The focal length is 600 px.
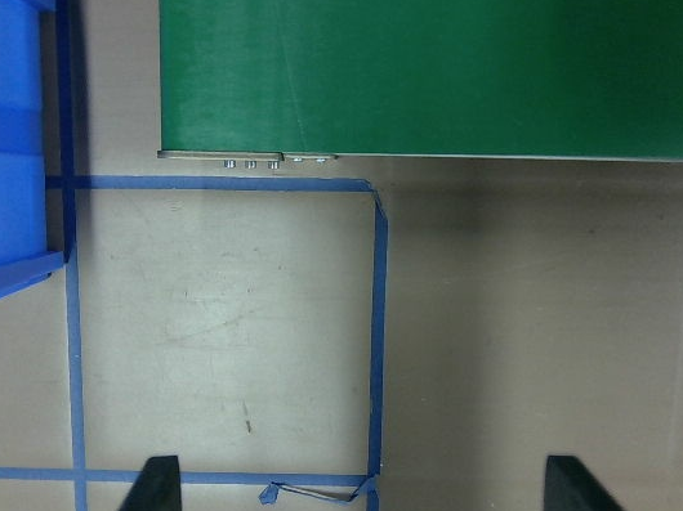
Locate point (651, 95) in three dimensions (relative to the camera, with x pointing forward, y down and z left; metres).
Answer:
(0.382, -0.101, -0.195)

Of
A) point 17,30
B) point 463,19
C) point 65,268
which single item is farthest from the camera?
point 65,268

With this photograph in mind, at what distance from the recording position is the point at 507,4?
37.3cm

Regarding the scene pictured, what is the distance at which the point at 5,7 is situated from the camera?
0.38 meters

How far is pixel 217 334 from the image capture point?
467 millimetres

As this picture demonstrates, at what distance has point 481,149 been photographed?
38.3 cm

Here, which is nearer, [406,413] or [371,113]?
[371,113]

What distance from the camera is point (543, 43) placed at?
0.38 m

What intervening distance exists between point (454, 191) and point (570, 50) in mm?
125

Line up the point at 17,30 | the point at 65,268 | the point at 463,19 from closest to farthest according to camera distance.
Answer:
the point at 463,19 < the point at 17,30 < the point at 65,268

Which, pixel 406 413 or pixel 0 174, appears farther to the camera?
pixel 406 413

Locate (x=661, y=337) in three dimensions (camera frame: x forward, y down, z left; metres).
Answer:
(0.474, 0.064, -0.249)

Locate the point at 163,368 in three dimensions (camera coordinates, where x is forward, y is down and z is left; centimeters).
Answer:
(47.0, 9.0, 14.2)

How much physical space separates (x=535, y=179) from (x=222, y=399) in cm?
29.7

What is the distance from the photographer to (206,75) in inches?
14.68

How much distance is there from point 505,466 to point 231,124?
0.34 metres

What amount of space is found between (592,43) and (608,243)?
0.16 meters

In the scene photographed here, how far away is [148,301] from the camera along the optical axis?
18.21 inches

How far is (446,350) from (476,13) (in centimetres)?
24.6

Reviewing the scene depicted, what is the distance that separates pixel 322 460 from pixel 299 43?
31.8 cm

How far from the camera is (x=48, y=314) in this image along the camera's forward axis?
18.20 inches

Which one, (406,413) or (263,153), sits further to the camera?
(406,413)

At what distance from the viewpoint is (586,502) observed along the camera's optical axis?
0.12 m
